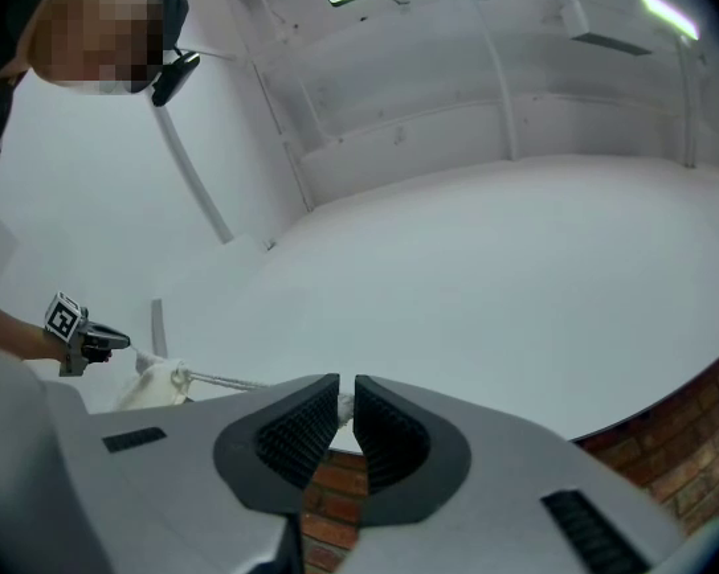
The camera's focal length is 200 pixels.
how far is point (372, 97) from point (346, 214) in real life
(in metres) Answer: My estimate is 1.15 metres.
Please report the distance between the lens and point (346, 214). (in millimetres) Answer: Around 1249 millimetres.
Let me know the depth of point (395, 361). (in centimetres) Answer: 37 centimetres, roughly.
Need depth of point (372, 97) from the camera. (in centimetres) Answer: Approximately 129 centimetres.
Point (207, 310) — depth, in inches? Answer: Somewhere near 28 inches.
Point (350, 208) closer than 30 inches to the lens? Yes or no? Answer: No
